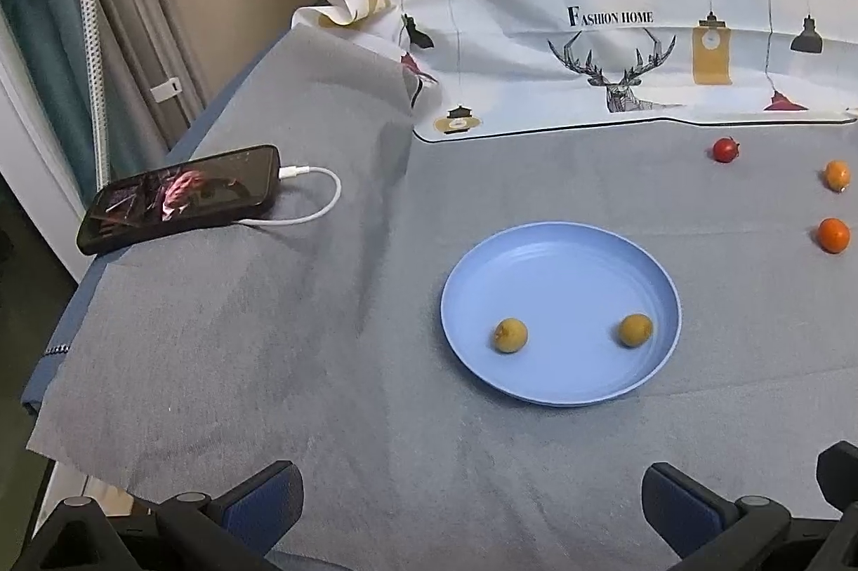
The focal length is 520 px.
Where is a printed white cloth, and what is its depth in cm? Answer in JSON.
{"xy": [701, 60], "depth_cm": 64.5}
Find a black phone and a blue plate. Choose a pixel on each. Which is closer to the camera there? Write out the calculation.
Black phone: pixel (182, 197), depth ≈ 32.1 cm
Blue plate: pixel (561, 264), depth ≈ 47.0 cm
Depths: 32.1 < 47.0
Closer: black phone
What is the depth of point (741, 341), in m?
0.41
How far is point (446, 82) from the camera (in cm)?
67.9
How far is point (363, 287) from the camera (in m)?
0.43
